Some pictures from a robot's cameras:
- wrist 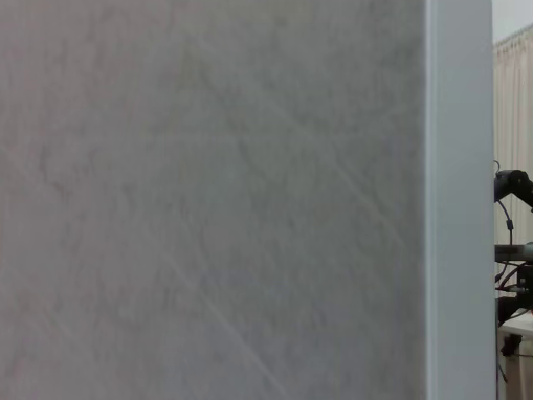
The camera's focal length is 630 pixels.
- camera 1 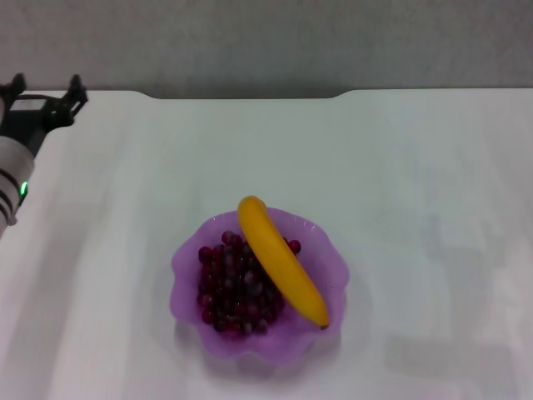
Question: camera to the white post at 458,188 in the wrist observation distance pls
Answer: Around 53.8 cm

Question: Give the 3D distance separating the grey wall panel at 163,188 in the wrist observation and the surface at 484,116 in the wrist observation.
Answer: Around 28.0 cm

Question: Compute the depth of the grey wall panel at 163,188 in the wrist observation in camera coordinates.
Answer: Around 49.7 cm

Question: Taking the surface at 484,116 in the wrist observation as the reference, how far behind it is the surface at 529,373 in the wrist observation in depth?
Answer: Around 222.2 cm

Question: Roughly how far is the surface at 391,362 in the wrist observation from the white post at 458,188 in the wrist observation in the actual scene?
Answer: Around 15.5 cm

